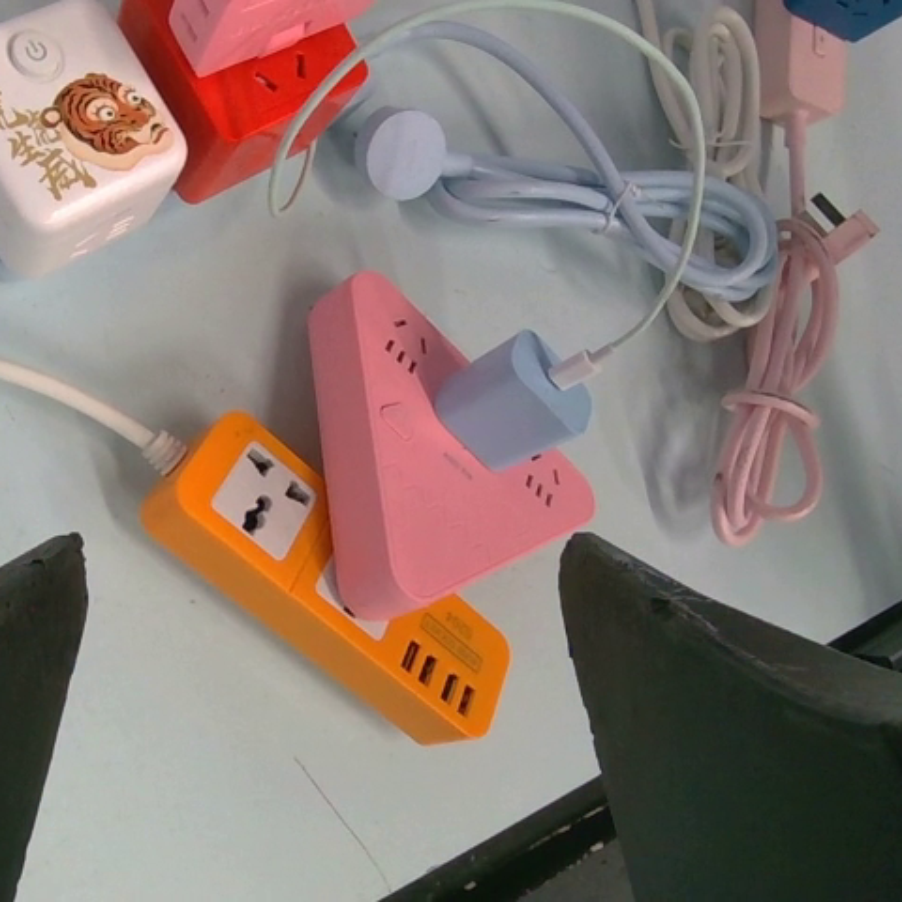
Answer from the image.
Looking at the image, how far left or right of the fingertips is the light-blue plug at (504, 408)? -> Best guess: 2.6 inches right.
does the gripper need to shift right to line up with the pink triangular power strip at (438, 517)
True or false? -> True.
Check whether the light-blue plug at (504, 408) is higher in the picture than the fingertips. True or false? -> True.
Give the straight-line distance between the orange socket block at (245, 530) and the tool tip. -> The fingertips are 5.5 inches from the orange socket block at (245, 530).
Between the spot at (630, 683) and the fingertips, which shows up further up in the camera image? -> The fingertips are further up in the camera image.
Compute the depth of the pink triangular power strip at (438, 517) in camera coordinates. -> The camera is 11.8 inches from the pink triangular power strip at (438, 517).
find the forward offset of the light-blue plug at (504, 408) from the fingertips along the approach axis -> Roughly 4.9 inches.
